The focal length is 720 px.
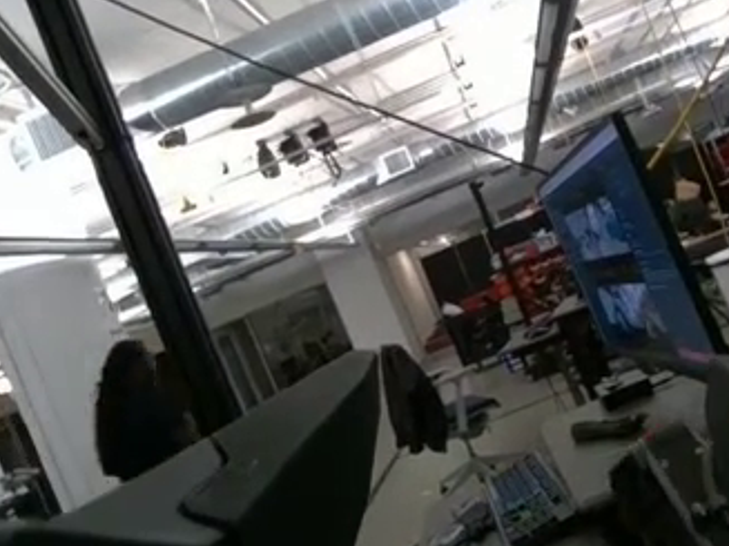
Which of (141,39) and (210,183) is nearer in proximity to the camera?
(141,39)

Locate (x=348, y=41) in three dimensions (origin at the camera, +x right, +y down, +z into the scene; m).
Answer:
(-0.071, -1.251, 3.931)

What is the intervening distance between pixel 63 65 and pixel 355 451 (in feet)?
2.432

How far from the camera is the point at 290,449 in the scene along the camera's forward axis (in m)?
0.076

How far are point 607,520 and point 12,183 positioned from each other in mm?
4051

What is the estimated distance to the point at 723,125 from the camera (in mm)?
5304

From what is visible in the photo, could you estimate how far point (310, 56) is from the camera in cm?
396.3

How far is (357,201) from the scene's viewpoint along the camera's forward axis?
573.7 cm

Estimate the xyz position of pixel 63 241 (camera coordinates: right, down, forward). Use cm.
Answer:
(-166.6, -17.9, 437.7)

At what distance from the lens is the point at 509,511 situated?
140.4 cm

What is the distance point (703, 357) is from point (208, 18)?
3687 mm

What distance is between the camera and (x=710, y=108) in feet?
17.490

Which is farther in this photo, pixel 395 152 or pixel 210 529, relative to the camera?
pixel 395 152

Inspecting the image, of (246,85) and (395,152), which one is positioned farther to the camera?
(395,152)

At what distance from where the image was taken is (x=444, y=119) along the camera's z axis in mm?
5490

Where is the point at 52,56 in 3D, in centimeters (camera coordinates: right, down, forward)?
(-29.5, -20.9, 74.3)

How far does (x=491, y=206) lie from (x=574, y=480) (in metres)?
4.380

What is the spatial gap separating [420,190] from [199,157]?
164.7 centimetres

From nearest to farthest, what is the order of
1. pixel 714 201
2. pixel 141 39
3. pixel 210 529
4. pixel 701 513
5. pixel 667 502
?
pixel 210 529 → pixel 701 513 → pixel 667 502 → pixel 141 39 → pixel 714 201

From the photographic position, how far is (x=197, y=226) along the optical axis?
5755mm

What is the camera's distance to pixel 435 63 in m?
5.240

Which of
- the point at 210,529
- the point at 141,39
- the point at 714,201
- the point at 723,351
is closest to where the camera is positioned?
the point at 210,529

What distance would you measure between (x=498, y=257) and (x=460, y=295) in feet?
1.369
